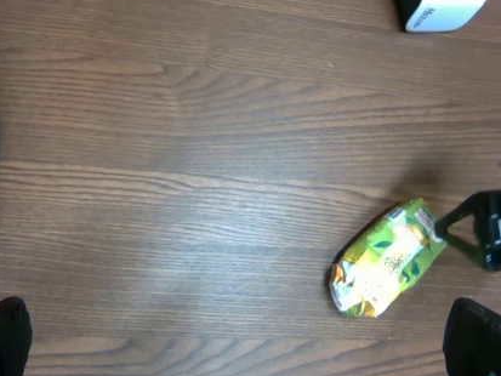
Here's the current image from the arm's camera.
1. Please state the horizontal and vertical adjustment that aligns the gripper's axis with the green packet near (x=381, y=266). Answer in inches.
The alignment correction needed for the green packet near (x=381, y=266) in the gripper frame is 5.8 inches right and 6.8 inches down.
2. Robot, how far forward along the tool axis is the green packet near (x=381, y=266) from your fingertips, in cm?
Counting only the direction the gripper points, the green packet near (x=381, y=266) is ahead of the jaw tips by 23.9 centimetres.
